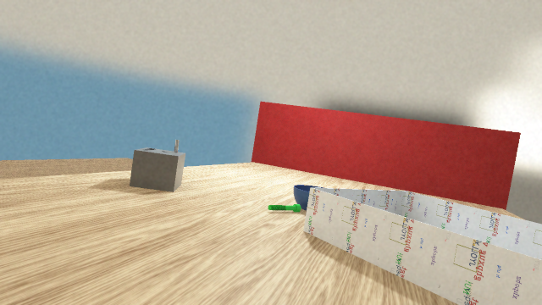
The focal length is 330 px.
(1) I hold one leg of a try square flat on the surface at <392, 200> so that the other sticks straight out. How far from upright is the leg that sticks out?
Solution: approx. 90 degrees
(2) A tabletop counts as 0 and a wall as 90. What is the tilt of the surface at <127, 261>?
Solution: approx. 0 degrees
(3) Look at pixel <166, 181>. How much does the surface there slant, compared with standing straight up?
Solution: approx. 0 degrees
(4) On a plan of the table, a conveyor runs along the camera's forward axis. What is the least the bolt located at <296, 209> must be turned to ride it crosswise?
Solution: approx. 31 degrees
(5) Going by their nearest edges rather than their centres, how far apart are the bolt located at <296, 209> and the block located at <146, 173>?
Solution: approx. 18.8 centimeters
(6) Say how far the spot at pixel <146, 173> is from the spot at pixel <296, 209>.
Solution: approx. 29.4 centimeters
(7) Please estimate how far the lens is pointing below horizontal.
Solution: approx. 3 degrees
